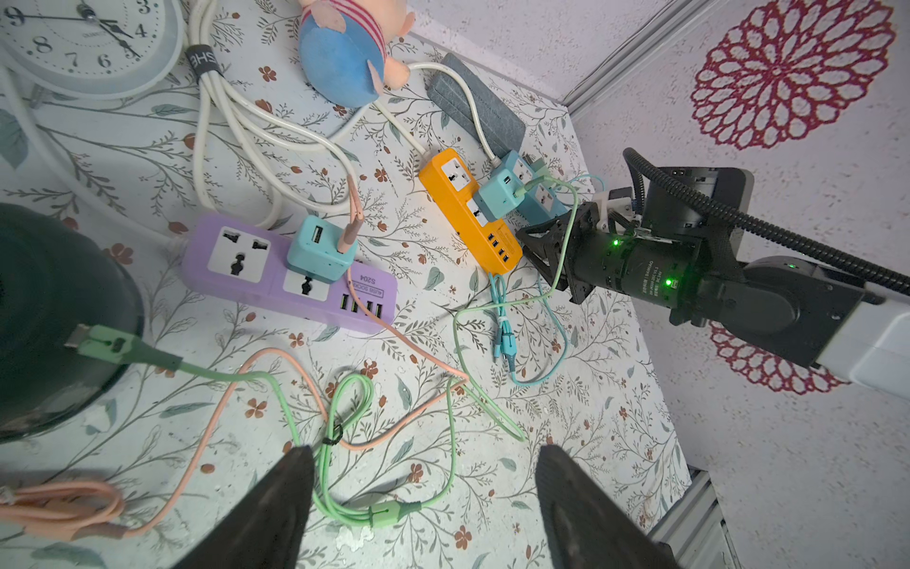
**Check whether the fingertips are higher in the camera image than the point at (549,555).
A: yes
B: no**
A

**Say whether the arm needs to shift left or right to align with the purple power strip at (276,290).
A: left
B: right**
A

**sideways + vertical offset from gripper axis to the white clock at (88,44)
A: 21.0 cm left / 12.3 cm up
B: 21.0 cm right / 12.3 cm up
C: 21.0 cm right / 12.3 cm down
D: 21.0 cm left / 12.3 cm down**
A

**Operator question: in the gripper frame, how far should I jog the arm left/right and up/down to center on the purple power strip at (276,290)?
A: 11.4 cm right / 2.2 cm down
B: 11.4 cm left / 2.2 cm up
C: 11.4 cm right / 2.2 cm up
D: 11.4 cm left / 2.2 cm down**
D

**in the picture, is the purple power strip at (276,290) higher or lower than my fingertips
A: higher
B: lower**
A

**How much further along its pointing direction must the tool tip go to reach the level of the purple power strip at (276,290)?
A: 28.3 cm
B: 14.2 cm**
B

